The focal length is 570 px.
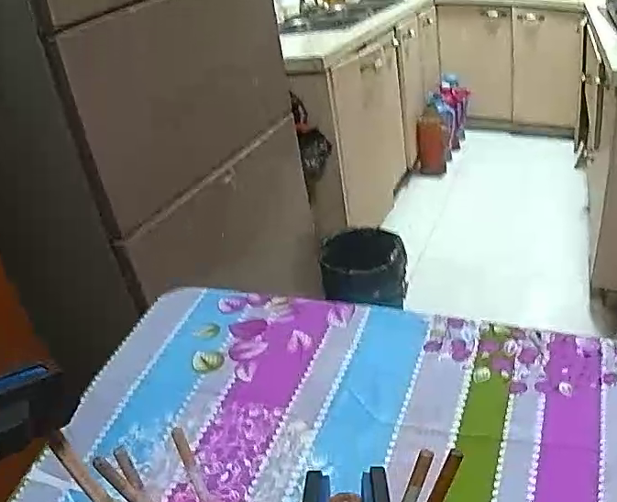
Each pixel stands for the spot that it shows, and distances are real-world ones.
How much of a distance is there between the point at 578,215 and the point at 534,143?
30.50 inches

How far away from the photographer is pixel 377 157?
2.12 m

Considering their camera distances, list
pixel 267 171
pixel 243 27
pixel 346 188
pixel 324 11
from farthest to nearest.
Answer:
pixel 324 11, pixel 346 188, pixel 267 171, pixel 243 27

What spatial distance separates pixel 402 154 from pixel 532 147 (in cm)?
86.8

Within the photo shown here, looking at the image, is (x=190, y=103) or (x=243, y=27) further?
(x=243, y=27)

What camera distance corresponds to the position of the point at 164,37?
0.89 m

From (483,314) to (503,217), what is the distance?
646 millimetres

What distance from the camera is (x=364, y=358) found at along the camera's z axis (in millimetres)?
607

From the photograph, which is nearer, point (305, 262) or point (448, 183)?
point (305, 262)

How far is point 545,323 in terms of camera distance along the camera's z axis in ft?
5.45

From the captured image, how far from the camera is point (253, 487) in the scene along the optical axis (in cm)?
48.6

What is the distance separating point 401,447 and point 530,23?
269.3 centimetres

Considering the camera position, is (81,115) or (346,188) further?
(346,188)

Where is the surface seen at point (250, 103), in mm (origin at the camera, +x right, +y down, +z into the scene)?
(-120, -307, 1134)

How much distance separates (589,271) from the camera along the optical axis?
182.6cm

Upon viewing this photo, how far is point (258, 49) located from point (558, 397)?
35.78 inches

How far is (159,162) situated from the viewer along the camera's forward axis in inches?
36.70

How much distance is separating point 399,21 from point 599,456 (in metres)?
2.12

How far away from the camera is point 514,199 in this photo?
7.750 ft

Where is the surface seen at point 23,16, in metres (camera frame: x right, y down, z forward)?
(-0.424, -0.367, 0.716)

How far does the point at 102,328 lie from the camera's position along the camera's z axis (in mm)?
1056

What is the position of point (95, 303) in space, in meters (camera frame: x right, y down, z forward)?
(-0.405, 0.087, 1.015)

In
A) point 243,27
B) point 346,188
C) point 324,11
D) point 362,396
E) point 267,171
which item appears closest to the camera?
point 362,396
